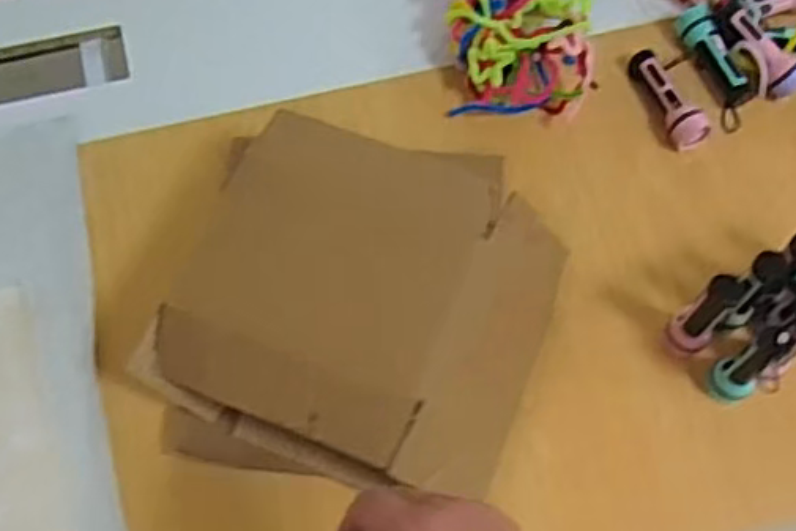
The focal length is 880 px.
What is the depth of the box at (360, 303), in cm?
70.1
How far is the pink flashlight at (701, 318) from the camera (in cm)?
70.7
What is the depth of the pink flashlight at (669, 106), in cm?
83.2
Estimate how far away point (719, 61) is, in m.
0.843
